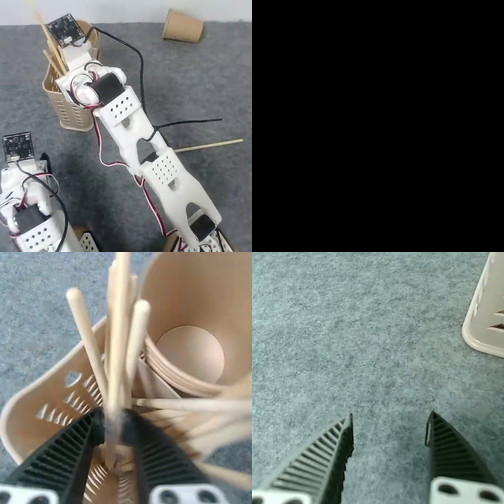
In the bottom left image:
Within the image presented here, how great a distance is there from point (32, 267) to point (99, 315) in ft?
0.43

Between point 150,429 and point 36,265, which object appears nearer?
point 150,429

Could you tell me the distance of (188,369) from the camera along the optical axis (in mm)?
270

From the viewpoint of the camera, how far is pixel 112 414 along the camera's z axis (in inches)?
5.14

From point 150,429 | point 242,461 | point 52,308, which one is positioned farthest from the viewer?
point 52,308

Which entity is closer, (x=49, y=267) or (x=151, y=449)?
(x=151, y=449)

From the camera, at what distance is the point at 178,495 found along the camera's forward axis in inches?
2.94

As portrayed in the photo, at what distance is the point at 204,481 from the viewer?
85mm

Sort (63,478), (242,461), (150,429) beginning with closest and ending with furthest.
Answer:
(63,478) < (150,429) < (242,461)

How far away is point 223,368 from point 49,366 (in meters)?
0.21

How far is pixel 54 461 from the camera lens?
8.9cm

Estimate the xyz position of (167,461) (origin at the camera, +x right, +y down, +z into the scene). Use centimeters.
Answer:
(1.6, 3.2, 9.4)

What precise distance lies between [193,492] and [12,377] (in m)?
0.28

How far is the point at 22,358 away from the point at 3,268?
15.2 centimetres

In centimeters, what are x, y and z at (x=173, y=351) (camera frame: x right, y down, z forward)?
(5.5, -3.1, 27.7)

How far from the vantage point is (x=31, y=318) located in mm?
325

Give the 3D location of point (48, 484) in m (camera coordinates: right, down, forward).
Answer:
(-0.026, 0.036, 0.080)

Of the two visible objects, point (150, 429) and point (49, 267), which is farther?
point (49, 267)

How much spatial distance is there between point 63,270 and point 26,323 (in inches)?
3.74

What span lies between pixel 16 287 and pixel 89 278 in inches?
4.22

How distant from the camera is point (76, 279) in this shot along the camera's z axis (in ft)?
1.11

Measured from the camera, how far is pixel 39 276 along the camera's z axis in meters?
0.34

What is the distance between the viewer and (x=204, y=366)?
26.9 cm
